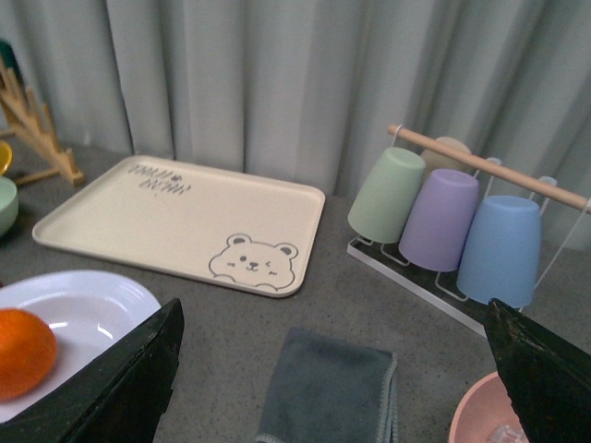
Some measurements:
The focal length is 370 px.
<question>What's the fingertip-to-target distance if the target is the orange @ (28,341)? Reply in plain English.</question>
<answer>The straight-line distance between the gripper tips and the orange @ (28,341) is 13.2 inches.</answer>
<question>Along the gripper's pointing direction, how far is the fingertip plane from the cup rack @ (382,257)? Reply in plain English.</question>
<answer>The forward distance from the fingertips along the gripper's axis to the cup rack @ (382,257) is 13.9 inches.</answer>
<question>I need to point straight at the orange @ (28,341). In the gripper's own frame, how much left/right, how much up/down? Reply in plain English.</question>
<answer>The in-plane displacement from the gripper axis to the orange @ (28,341) amounts to 9.6 inches left and 7.0 inches down.</answer>
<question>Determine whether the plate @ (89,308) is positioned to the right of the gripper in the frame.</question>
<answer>no</answer>
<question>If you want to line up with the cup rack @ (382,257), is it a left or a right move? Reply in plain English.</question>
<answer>Compared with the jaws, the cup rack @ (382,257) is off to the right.</answer>
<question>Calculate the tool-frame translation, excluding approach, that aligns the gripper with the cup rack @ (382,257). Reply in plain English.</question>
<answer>The in-plane displacement from the gripper axis to the cup rack @ (382,257) amounts to 4.5 inches right and 9.1 inches down.</answer>
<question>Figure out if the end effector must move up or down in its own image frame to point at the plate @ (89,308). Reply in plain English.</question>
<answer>Judging by the wrist camera, the tool tip reaches alignment with the plate @ (89,308) by moving down.</answer>
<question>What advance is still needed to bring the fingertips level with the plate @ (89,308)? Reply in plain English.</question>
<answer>Moving straight along its axis, the tool tip reaches the level of the plate @ (89,308) after 9.0 inches.</answer>
